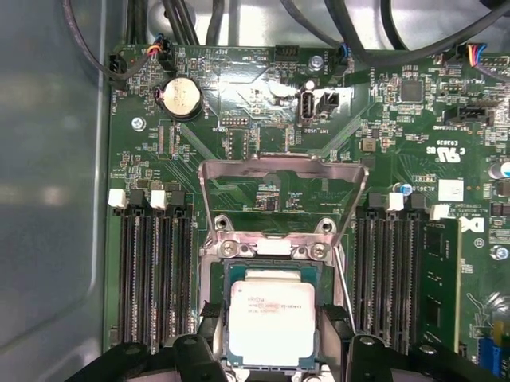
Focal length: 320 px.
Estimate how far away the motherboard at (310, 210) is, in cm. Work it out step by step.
Real size ≈ 14.8 cm
Edge pixels: (305, 325), (318, 48)
Size in pixels = √((318 − 305)² + (325 − 48)²) = 277 px
Depth = focal length × real size ÷ size in pixels = 320 × 14.8 ÷ 277 = 17.1 cm
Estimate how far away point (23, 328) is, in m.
0.12
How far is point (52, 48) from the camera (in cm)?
12.9
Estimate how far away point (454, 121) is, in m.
0.17
